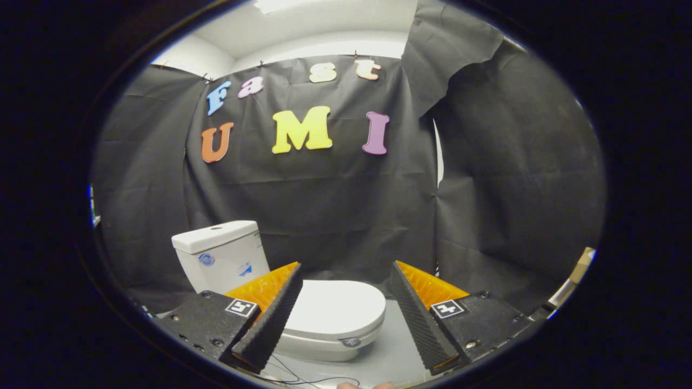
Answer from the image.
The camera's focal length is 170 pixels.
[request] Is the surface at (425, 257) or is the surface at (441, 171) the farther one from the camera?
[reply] The surface at (425, 257).
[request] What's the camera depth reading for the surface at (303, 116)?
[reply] 1.018 m.
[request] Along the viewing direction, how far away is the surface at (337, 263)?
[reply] 1.157 m.
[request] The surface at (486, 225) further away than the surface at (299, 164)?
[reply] No.
